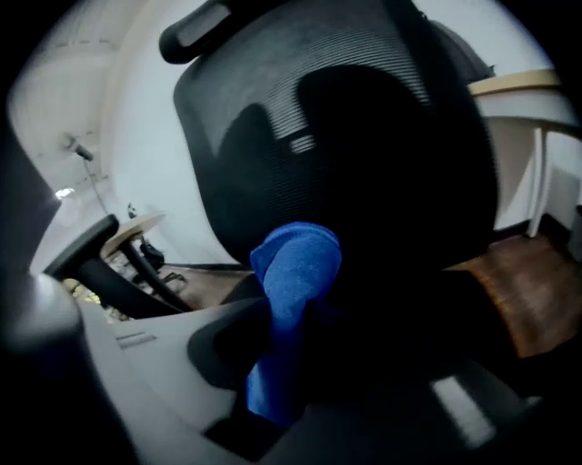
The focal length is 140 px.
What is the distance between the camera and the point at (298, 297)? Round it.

9 centimetres.

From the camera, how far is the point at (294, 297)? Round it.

9 centimetres.

